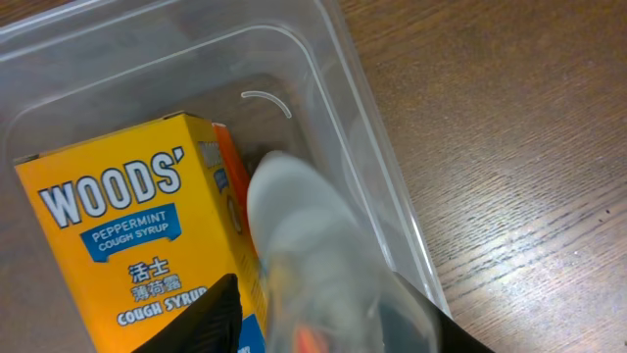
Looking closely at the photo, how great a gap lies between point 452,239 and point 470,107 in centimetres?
8.8

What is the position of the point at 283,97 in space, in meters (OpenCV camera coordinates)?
(-0.018, -0.048, 0.192)

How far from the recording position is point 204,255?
10.8 centimetres

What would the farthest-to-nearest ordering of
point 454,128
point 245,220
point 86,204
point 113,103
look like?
1. point 454,128
2. point 113,103
3. point 245,220
4. point 86,204

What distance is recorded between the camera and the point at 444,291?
0.703ft

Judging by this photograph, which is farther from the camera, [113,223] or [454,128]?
[454,128]

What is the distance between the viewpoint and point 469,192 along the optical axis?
0.210 metres

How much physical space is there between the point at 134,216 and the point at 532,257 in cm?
24.4

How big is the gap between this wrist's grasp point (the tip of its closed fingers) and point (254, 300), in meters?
0.030

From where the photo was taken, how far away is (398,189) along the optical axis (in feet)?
0.670

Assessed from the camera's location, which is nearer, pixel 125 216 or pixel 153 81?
pixel 125 216

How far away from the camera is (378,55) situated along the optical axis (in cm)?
19.5

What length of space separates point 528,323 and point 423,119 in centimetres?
16.4

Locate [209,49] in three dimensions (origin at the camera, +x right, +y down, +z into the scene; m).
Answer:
(-0.061, -0.074, 0.185)

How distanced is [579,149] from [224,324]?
252 millimetres

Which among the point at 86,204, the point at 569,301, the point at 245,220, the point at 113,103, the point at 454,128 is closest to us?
the point at 86,204

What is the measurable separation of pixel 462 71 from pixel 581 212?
5.17 inches

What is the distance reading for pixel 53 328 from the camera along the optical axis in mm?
189

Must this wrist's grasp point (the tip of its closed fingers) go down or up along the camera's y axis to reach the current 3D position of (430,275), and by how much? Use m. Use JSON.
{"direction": "down", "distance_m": 0.032}

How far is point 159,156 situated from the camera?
104 millimetres

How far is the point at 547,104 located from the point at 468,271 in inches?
4.85

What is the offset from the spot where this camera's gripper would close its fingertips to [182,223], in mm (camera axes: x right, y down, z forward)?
(-43, -18, 11)

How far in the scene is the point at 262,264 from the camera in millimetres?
128

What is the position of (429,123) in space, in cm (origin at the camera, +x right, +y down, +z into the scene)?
(7.3, -3.5, 20.3)

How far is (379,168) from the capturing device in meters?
0.202

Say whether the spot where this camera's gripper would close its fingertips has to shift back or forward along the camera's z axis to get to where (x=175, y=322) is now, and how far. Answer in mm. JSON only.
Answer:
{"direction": "back", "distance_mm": 30}

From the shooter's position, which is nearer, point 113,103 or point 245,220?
point 245,220
